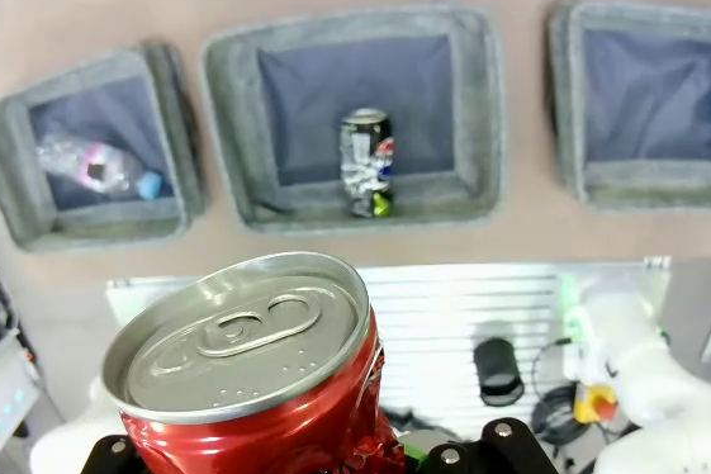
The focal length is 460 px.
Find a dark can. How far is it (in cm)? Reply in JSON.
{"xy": [365, 138], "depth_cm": 45.2}
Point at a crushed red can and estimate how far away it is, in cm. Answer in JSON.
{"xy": [241, 382], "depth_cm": 9.3}
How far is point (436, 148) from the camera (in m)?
0.49
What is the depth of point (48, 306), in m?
2.00
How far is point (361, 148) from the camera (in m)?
0.46
